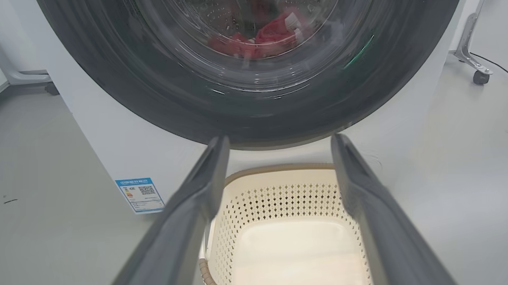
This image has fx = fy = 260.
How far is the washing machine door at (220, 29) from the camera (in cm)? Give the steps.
Actual size ≈ 45.0 cm
Endpoints: (52, 29), (445, 29)
Size in pixels = 445 - 52 = 393 px
Depth = focal length * actual size / size in pixels = 260 * 45.0 / 393 = 29.8 cm
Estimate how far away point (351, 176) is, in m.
0.080
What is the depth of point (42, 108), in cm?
91.3
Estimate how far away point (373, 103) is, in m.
0.366
